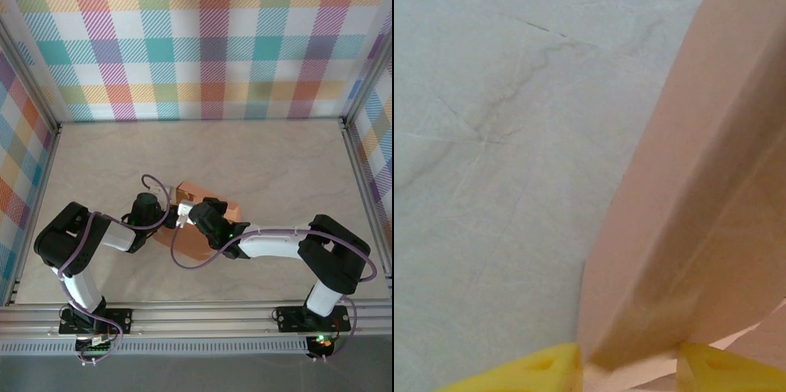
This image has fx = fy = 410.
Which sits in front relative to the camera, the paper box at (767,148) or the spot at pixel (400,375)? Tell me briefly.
Going with the paper box at (767,148).
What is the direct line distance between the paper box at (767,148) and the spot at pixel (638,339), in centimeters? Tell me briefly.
They're about 5.0 cm apart.
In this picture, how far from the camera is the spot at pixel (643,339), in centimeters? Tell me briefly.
8.1 cm, roughly.
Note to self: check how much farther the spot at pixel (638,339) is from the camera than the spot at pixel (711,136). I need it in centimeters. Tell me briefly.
By about 2.9 cm.
